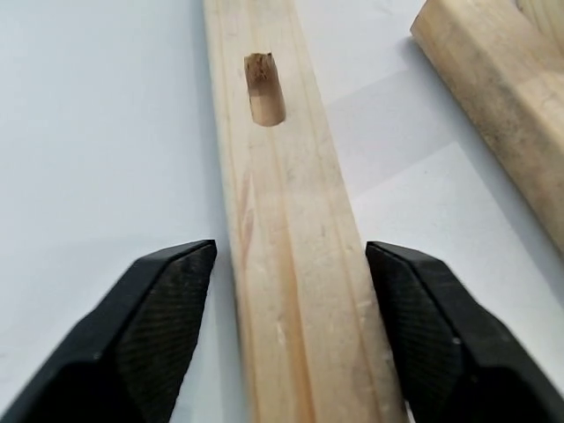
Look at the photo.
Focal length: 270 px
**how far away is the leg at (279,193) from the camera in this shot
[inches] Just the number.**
3.5

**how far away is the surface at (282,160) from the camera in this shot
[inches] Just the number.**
3.6

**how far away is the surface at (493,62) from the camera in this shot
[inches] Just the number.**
4.4

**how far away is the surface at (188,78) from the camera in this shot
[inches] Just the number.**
5.0

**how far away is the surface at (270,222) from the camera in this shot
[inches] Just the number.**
3.3

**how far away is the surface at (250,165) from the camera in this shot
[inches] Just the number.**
3.6

